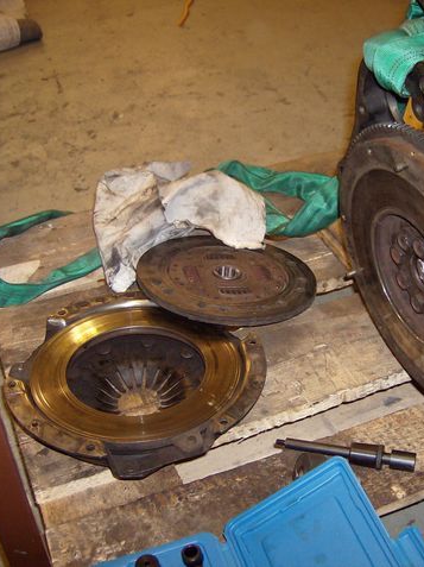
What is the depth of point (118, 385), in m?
0.80
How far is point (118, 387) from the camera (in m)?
0.80
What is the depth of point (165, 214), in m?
0.97
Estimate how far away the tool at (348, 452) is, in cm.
76.2
